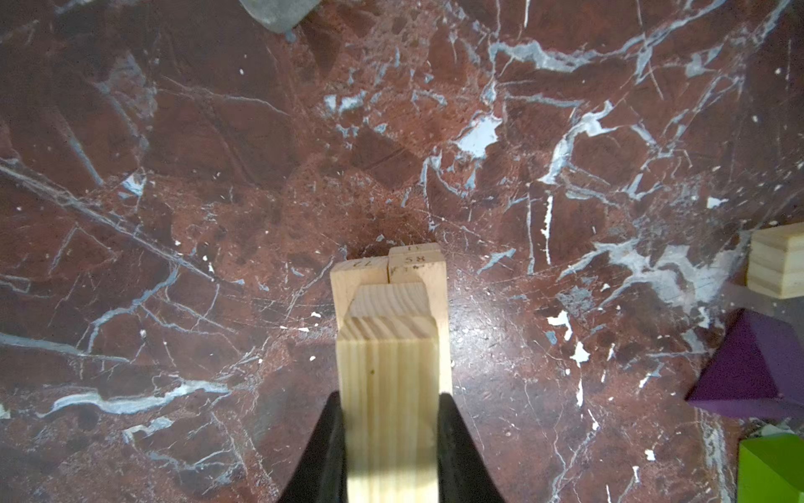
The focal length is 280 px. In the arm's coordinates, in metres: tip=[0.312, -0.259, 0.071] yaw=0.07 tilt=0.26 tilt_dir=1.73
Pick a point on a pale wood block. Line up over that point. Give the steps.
Pale wood block: pixel (420, 264)
Where the gripper would land: (398, 413)
Gap right in the image: about 0.009 m
Gap up in the image: about 0.039 m
Image right, in the arm's axes = (cos(yaw), sin(yaw)) = (cos(0.07), sin(0.07)) = (0.998, 0.070)
Image up, in the arm's axes = (-sin(yaw), cos(yaw)) = (-0.070, 0.998)
Move = gap right * image right + gap up * image up = 0.009 * (0.998, 0.070) + 0.039 * (-0.070, 0.998) = (0.006, 0.040) m
Goal = tip + move = (0.312, -0.259) + (0.006, 0.040) = (0.318, -0.219) m
Length of the move = sqrt(0.006^2 + 0.040^2) = 0.040 m
Lined up already (within 0.02 m)? 0.040 >= 0.02, so no
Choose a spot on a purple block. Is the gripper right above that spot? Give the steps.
Purple block: pixel (730, 390)
Where the gripper would land: (398, 413)
Gap right in the image: about 0.171 m
Gap up in the image: about -0.026 m (measured parallel to the ground, though from here the point appears above the landing spot)
Image right, in the arm's axes = (cos(yaw), sin(yaw)) = (cos(0.07), sin(0.07)) = (0.998, 0.070)
Image up, in the arm's axes = (-sin(yaw), cos(yaw)) = (-0.070, 0.998)
Move = gap right * image right + gap up * image up = 0.171 * (0.998, 0.070) + (-0.026) * (-0.070, 0.998) = (0.172, -0.014) m
Goal = tip + move = (0.312, -0.259) + (0.172, -0.014) = (0.484, -0.273) m
Length of the move = sqrt(0.172^2 + (-0.014)^2) = 0.173 m
Lined up (within 0.02 m)? 0.173 >= 0.02, so no
